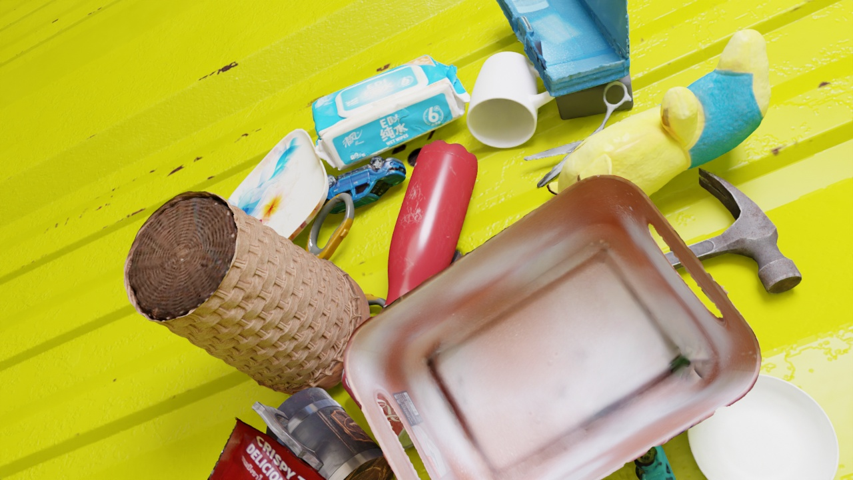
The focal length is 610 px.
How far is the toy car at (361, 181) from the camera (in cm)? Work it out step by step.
Edges: (327, 198), (405, 166)
Actual span ≈ 10.6 cm
Span in the image = √((405 - 327)² + (198 - 166)²) = 84 px
Distance from the camera = focal length × actual span / span in the image = 610 × 10.6 / 84 = 77.0 cm
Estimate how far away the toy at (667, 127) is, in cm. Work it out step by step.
Edges: (551, 191), (764, 39)
Actual span ≈ 25.3 cm
Span in the image = √((764 - 551)² + (191 - 39)²) = 262 px
Distance from the camera = focal length × actual span / span in the image = 610 × 25.3 / 262 = 58.9 cm
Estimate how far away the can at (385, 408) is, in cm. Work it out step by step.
Edges: (341, 378), (412, 442)
Actual span ≈ 9.6 cm
Span in the image = √((412 - 341)² + (442 - 378)²) = 96 px
Distance from the camera = focal length × actual span / span in the image = 610 × 9.6 / 96 = 61.0 cm
